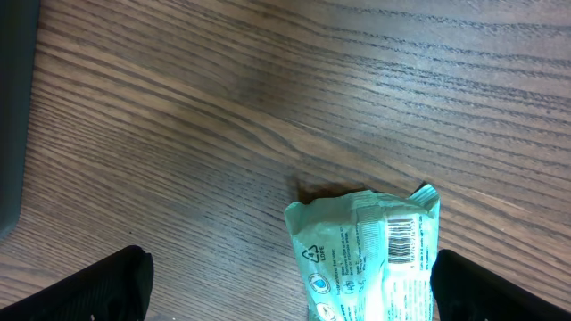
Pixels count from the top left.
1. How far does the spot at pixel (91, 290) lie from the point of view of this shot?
around 7.0 centimeters
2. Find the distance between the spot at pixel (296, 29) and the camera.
around 14.6 centimeters
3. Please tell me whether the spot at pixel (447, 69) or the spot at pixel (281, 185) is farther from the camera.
the spot at pixel (281, 185)
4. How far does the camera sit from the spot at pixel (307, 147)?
around 16.2 centimeters
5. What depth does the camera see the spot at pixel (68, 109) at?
around 17.1 centimeters
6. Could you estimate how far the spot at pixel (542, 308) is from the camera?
around 6.0 centimeters
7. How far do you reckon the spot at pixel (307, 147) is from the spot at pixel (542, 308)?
around 11.7 centimeters
